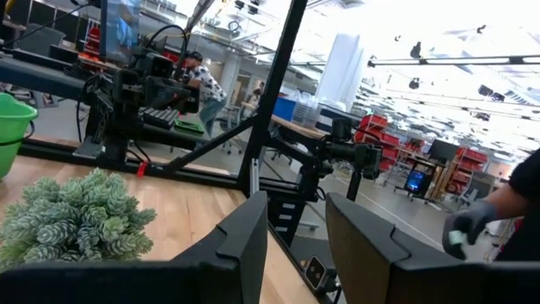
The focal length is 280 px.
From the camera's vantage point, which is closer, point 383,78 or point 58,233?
point 58,233

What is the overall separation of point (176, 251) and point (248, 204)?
423mm

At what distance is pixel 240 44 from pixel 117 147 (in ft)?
16.696

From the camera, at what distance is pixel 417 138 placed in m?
5.198

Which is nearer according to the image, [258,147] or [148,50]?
[148,50]

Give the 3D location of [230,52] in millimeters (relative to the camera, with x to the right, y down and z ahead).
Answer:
(-760, -1875, 5299)

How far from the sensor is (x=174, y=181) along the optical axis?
29.79 inches

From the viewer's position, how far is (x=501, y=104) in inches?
178.06

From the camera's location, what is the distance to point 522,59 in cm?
416.6

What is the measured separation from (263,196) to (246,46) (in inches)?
224.00

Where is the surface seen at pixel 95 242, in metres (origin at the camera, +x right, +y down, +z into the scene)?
(-0.168, 0.087, 0.266)

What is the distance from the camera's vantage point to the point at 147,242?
31.2 centimetres

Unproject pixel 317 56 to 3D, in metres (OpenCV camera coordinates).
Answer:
(0.899, -1.801, 5.258)

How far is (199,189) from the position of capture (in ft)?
2.495

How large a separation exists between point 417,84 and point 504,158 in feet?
6.080

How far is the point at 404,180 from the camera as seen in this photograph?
5.191 metres

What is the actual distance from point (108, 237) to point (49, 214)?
0.060 meters

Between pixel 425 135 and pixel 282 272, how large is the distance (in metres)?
5.600

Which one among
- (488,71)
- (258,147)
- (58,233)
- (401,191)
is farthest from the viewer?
(401,191)

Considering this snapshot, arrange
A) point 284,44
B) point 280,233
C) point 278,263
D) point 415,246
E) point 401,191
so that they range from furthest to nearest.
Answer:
1. point 401,191
2. point 280,233
3. point 284,44
4. point 278,263
5. point 415,246

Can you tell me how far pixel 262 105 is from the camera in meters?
0.816

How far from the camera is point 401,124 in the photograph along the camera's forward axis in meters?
5.429

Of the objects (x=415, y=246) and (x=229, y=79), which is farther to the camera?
(x=229, y=79)
